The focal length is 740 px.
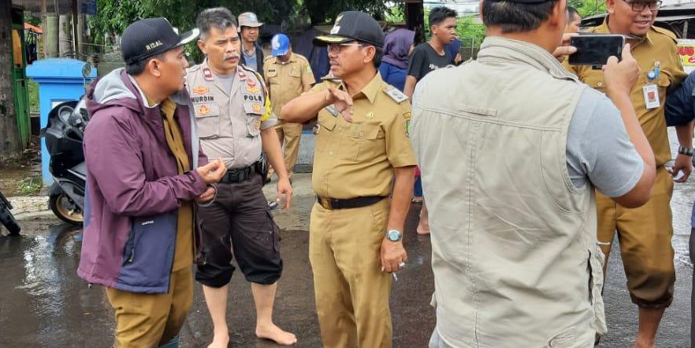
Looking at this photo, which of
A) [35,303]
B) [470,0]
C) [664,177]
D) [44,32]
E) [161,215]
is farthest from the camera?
[470,0]

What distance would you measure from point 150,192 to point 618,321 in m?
3.12

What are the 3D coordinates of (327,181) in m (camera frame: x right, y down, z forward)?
(-0.09, 0.04, 3.39)

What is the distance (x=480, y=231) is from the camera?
1.98 metres

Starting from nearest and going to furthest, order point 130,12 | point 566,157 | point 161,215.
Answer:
point 566,157 → point 161,215 → point 130,12

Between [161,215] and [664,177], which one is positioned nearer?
[161,215]

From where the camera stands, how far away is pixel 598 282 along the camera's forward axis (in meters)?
2.06

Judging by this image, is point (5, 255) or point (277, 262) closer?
point (277, 262)

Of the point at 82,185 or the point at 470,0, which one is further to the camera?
the point at 470,0

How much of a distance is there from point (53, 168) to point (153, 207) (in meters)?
4.33

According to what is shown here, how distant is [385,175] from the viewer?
3.37m

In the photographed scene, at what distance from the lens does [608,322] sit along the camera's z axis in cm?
463

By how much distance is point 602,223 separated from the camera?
3716 mm

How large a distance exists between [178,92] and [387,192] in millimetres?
1027

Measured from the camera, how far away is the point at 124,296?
3.04 m

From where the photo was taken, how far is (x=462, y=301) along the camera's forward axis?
206 centimetres

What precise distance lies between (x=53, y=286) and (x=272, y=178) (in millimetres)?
3770

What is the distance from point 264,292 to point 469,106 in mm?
2712

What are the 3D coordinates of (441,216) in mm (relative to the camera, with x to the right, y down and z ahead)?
(265, 119, 2082)

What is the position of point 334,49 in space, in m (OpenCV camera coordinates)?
(-0.06, -0.56, 3.33)

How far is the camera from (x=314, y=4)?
43.6 feet

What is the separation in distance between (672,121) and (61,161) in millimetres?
5200

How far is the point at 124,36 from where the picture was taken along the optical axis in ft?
9.80
